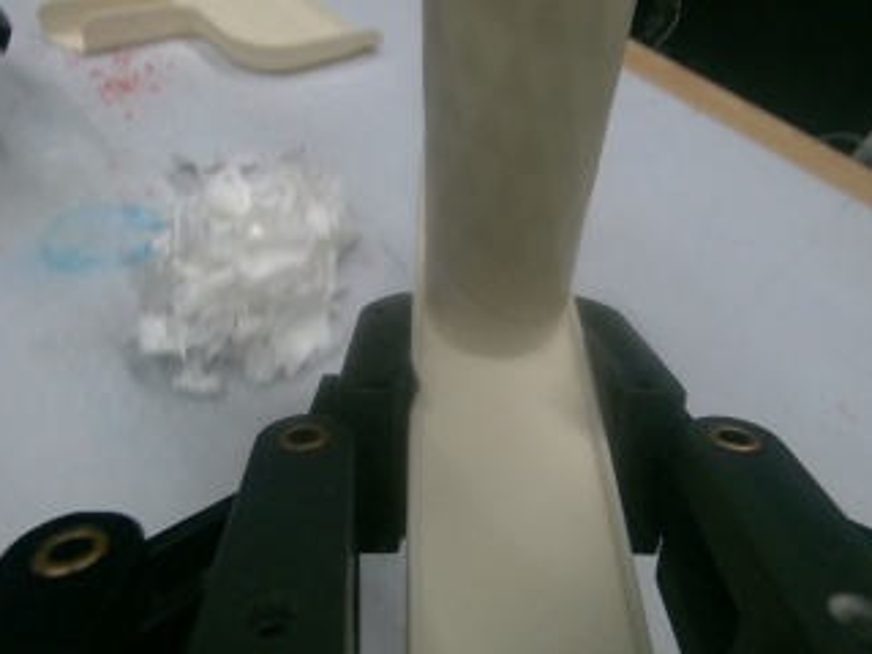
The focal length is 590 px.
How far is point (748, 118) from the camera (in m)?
0.471
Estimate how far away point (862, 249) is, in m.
0.353
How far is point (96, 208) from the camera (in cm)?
27.9
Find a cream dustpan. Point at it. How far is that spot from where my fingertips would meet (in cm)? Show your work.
Where the fingertips would meet: at (484, 361), depth ≈ 11.2 cm
Cream dustpan: at (262, 44), depth ≈ 36.0 cm
Forward = object depth - fingertip depth = 36.0 - 11.2 = 24.8 cm
Right of the fingertips ≈ -11.6 cm
Down from the fingertips ≈ -17.9 cm
Straight-line distance = √(forward² + right² + down²) = √(24.8² + (-11.6)² + (-17.9)²) = 32.7 cm
